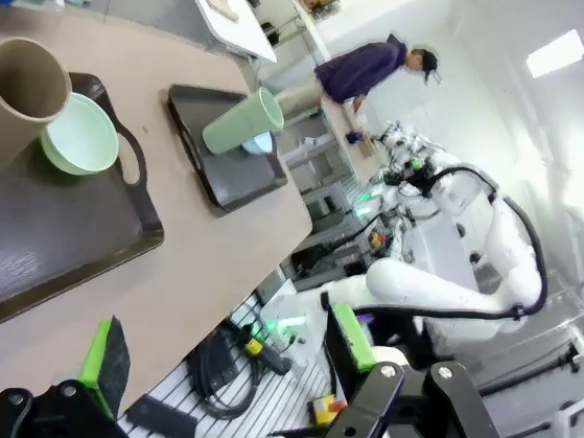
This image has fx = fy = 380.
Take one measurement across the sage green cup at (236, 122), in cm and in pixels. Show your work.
Actual size ≈ 17.3 cm
Edges: (203, 136), (278, 105)
Size in pixels = √((278 - 203)² + (136 - 105)²) = 81 px
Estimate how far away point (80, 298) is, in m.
0.41
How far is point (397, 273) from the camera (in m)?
0.85
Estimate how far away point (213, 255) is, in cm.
67.7
